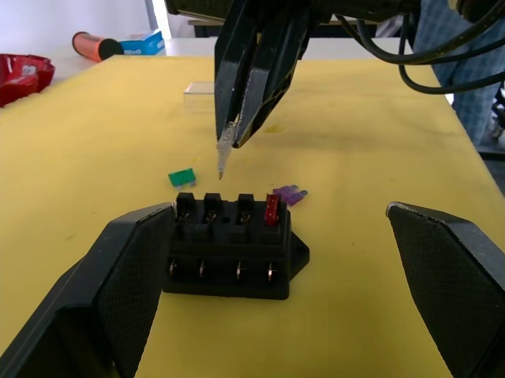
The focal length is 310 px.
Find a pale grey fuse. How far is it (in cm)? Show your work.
Pixel: (222, 154)
Edges: (217, 170), (230, 121)
Size in the image = √((230 − 217)² + (170 − 121)²) = 51 px
Physical size ≈ 2.0 cm
Distance = focal length × physical size / size in the image = 310 × 2.0 / 51 = 12.2 cm
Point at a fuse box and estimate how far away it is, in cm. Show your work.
Pixel: (233, 246)
Edges: (234, 296), (241, 194)
Size in the image = √((241 − 234)² + (296 − 194)²) = 102 px
Physical size ≈ 5.1 cm
Distance = focal length × physical size / size in the image = 310 × 5.1 / 102 = 15.5 cm
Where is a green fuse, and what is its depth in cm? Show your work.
Pixel: (182, 177)
Edges: (169, 182), (195, 175)
Size in the image = √((195 − 169)² + (182 − 175)²) = 27 px
Physical size ≈ 2.0 cm
Distance = focal length × physical size / size in the image = 310 × 2.0 / 27 = 23.0 cm
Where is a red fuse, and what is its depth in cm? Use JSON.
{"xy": [272, 209], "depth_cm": 14.9}
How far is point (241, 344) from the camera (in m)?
0.13
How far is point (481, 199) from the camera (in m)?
0.19
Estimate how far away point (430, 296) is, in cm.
7.8
